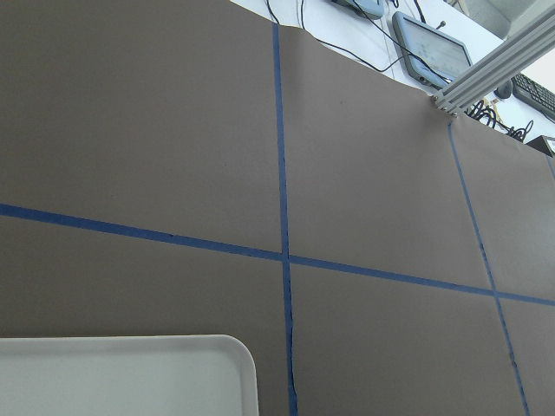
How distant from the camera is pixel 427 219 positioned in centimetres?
63.9

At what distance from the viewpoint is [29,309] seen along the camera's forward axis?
0.317m

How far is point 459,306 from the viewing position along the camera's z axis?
0.594 m

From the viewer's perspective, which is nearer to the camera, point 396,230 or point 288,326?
point 288,326

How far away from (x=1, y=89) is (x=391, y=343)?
1.645ft

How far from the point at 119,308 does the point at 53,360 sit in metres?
0.062

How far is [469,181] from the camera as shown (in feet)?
2.490

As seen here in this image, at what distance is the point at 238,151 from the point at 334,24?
23.73 inches

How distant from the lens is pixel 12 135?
36.5 centimetres

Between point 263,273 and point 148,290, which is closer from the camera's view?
point 148,290

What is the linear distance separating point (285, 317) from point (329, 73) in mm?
419

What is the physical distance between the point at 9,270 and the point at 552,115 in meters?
1.716

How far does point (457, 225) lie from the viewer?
2.223 ft

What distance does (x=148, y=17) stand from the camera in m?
0.508

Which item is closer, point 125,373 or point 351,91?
point 125,373

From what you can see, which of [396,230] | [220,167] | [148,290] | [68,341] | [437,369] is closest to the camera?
[68,341]

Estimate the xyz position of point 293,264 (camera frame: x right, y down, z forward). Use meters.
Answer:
(0.018, 0.063, 0.469)

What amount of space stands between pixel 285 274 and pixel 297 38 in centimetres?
40.2

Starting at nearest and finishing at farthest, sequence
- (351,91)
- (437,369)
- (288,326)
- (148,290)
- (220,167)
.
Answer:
(148,290) < (288,326) < (220,167) < (437,369) < (351,91)

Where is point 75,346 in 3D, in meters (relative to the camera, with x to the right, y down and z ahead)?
(-0.161, 0.108, 0.320)

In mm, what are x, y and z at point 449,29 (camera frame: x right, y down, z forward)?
(555, -584, 1300)

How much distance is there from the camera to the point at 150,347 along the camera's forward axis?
1.147 feet

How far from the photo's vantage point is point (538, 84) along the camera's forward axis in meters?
1.505
